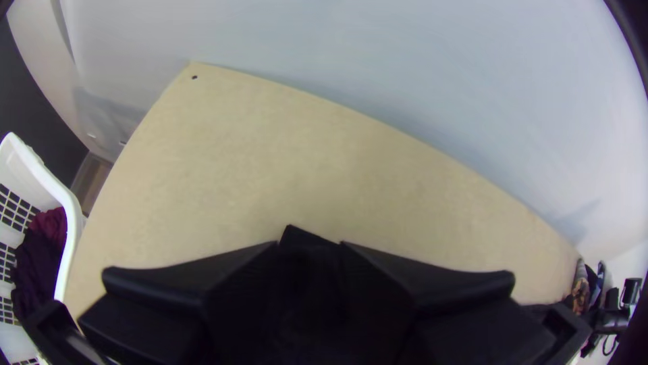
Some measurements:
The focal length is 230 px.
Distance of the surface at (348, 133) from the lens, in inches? 9.5in or so.
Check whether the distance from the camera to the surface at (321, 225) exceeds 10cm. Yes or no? yes
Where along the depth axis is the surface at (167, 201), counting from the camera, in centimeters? Estimated at 17.7cm.
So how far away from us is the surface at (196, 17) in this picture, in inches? Approximately 7.3in.
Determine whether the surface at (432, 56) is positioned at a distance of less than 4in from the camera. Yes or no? no
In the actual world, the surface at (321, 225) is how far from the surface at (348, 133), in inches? I'd say 4.1in.
